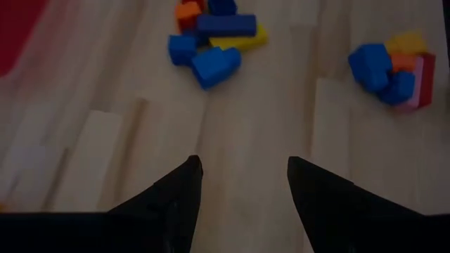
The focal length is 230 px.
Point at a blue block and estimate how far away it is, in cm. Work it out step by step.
Location: (235, 25)
Opposite edges: (197, 25), (256, 25)
Apparent span = 256 - 197 = 59 px
Physical span ~ 7.5 cm
Depth = focal length * physical span / apparent span = 230 * 7.5 / 59 = 29.2 cm
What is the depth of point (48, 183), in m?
0.247
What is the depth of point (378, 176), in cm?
28.3
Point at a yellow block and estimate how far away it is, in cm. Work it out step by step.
Location: (406, 43)
Opposite edges: (386, 42), (425, 42)
Apparent span = 425 - 386 = 39 px
Physical span ~ 5.2 cm
Depth = focal length * physical span / apparent span = 230 * 5.2 / 39 = 30.7 cm
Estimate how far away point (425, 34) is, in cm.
35.2
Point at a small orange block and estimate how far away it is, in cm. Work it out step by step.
Location: (188, 11)
Opposite edges: (176, 18), (200, 13)
Apparent span = sqrt((200 - 176)**2 + (18 - 13)**2) = 25 px
Physical span ~ 3.1 cm
Depth = focal length * physical span / apparent span = 230 * 3.1 / 25 = 28.5 cm
